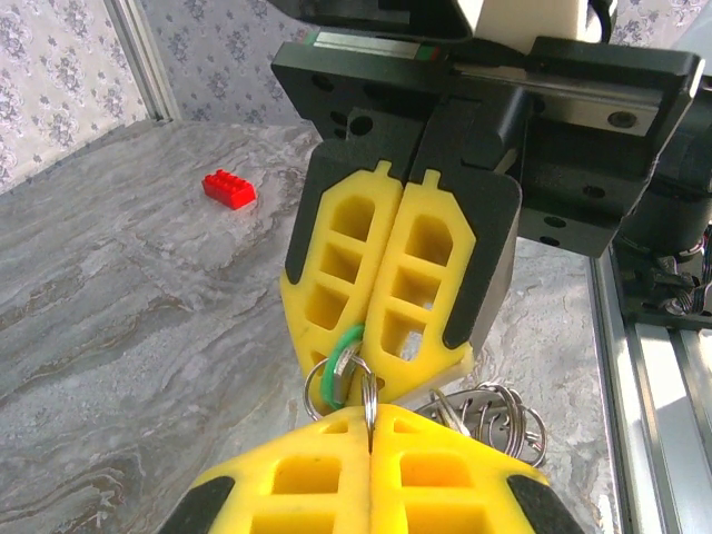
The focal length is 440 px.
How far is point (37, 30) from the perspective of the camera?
61.4cm

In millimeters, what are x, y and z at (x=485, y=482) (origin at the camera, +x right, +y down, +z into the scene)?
(18, 31, 62)

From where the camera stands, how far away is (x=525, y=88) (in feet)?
0.328

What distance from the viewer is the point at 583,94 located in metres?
0.096

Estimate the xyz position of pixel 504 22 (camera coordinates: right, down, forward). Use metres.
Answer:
(0.031, -0.054, 0.095)

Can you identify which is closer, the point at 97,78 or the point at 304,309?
the point at 304,309

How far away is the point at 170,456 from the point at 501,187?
0.275m

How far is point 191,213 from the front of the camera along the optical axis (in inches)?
19.91

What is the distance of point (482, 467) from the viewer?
66mm

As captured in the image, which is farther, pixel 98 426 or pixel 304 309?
pixel 98 426

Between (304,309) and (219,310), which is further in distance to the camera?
(219,310)

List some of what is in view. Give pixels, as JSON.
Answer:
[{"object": "green band", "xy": [327, 384]}, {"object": "keyring", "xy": [488, 418]}]

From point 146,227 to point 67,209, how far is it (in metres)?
0.134

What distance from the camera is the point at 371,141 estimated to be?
108 millimetres

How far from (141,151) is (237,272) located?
368 mm

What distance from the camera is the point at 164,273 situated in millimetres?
422

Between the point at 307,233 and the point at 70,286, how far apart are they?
1.339ft

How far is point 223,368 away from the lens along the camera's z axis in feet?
1.076
